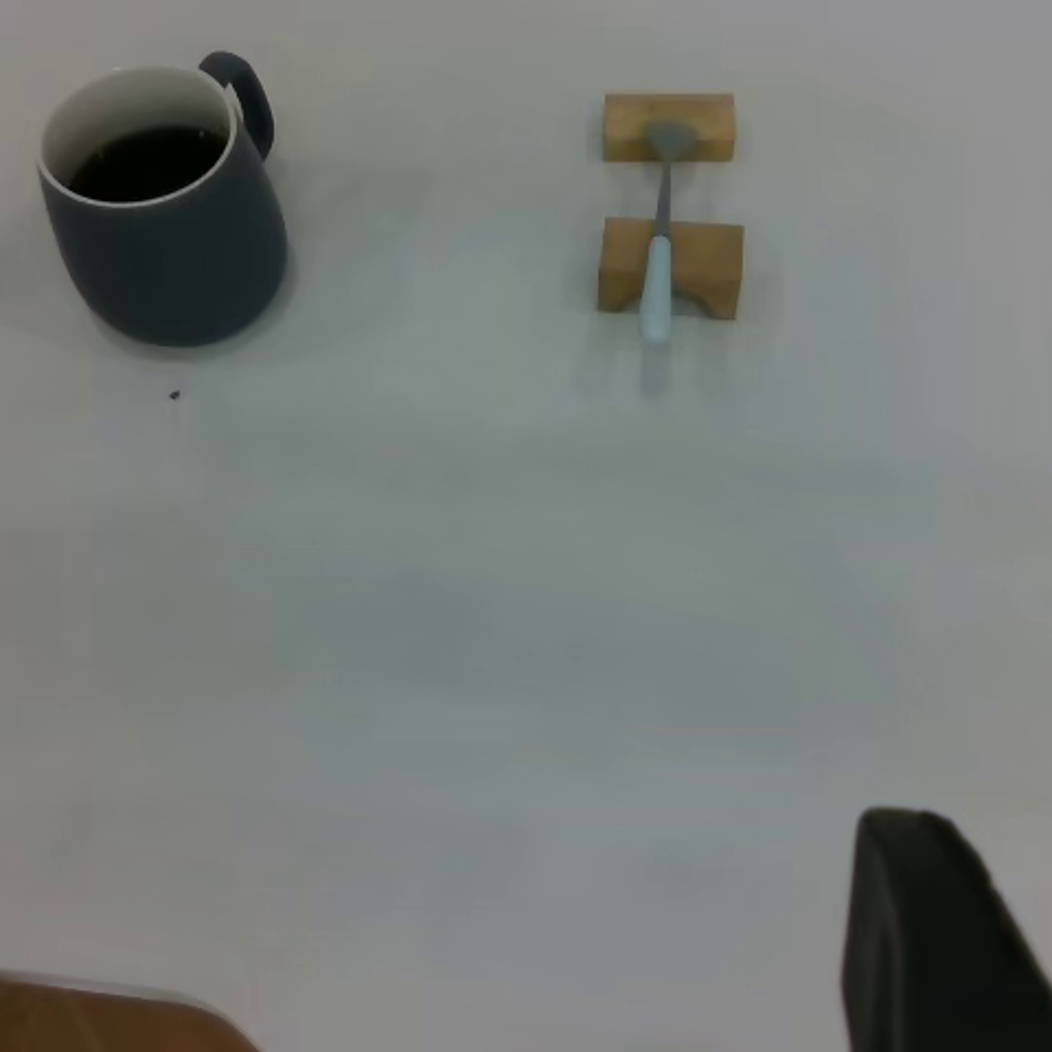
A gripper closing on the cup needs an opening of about nine centimetres.
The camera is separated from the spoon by fifty-seven centimetres.
